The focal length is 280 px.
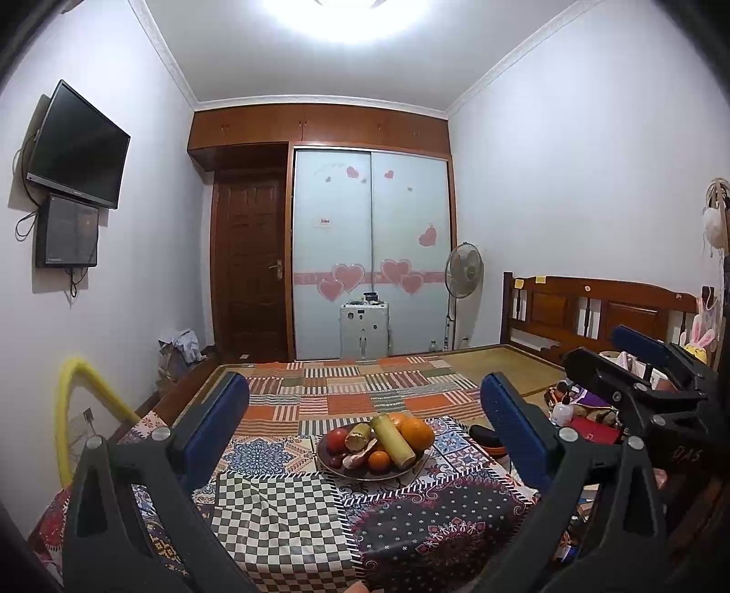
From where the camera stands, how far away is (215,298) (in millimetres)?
2739

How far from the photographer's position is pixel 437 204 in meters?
2.524

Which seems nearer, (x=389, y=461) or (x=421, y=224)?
(x=389, y=461)

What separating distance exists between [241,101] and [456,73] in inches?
77.69

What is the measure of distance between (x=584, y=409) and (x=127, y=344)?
90.54 inches

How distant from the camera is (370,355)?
209.8 cm

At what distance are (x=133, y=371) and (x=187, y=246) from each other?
142.3cm

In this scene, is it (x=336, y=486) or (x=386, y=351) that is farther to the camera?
(x=386, y=351)

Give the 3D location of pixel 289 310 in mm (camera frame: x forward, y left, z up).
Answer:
(2289, 646, -137)

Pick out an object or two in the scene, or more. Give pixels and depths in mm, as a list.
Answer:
- plate (371, 475): 391 mm

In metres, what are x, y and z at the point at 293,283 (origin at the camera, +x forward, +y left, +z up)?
(2.339, 0.618, 0.086)

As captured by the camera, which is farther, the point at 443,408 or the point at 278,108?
the point at 278,108

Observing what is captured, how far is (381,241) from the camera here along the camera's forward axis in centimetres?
244.8

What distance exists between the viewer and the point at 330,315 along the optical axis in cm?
241.3

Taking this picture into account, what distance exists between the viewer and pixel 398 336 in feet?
8.282

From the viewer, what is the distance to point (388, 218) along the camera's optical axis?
96.32 inches

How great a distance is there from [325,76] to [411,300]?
2177 mm

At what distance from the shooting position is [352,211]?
238.6 centimetres
